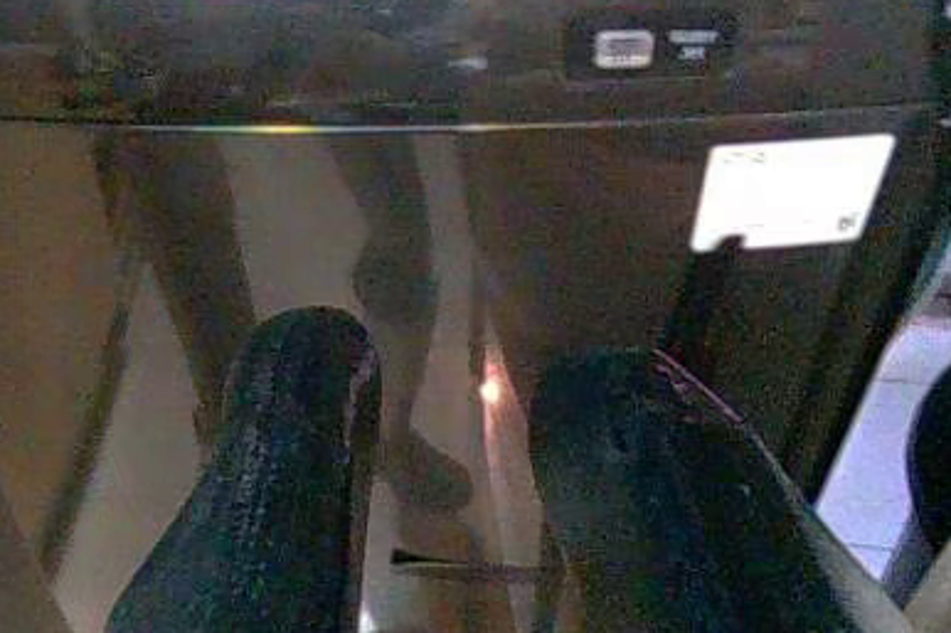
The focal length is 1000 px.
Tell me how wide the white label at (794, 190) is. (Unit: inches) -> Around 2.2in
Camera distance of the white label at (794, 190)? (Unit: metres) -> Around 0.315m
